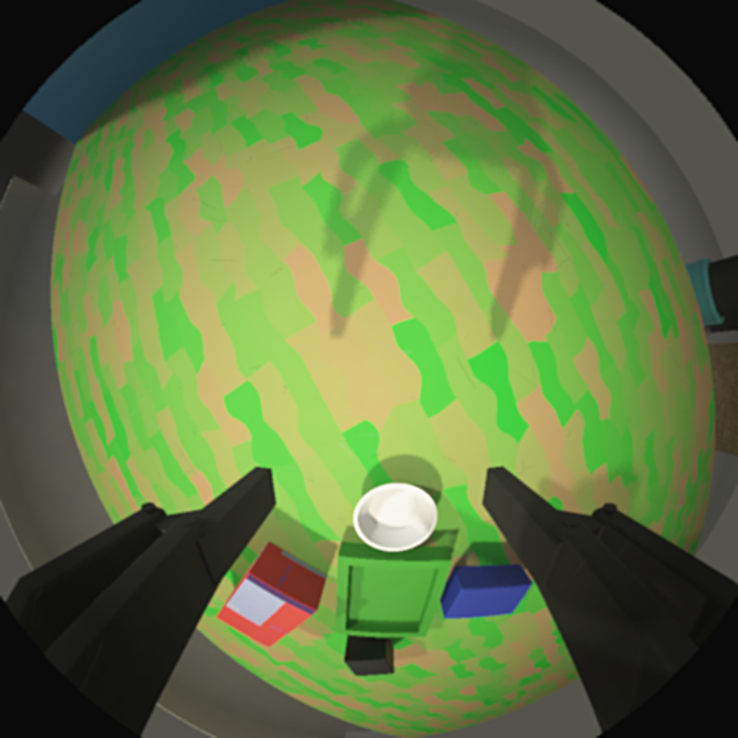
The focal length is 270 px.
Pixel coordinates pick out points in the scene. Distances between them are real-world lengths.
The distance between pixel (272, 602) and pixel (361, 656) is 103 mm.
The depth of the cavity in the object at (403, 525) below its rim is 12 mm.
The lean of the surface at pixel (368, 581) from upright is 90°.
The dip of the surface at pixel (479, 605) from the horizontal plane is 0°.
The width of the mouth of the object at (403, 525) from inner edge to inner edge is 47 mm.
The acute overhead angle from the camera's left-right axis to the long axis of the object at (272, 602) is 56°.
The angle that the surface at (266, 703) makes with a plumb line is 0°.
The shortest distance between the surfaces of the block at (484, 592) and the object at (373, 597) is 5 mm.
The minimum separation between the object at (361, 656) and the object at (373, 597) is 11 mm.
